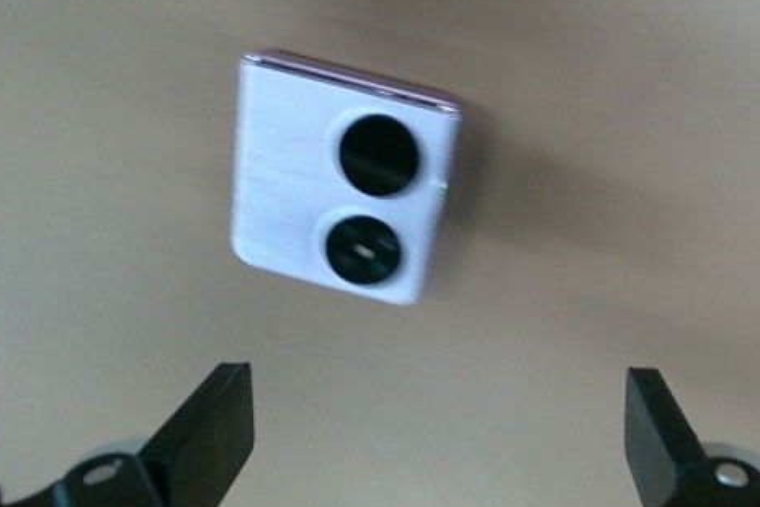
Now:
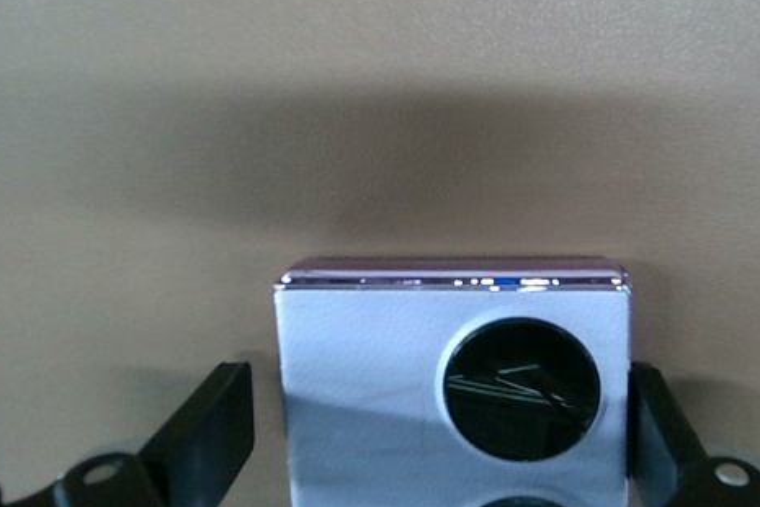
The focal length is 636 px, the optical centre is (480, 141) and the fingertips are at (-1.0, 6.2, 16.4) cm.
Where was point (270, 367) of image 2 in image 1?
[233, 111]
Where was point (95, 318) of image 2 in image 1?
[122, 53]
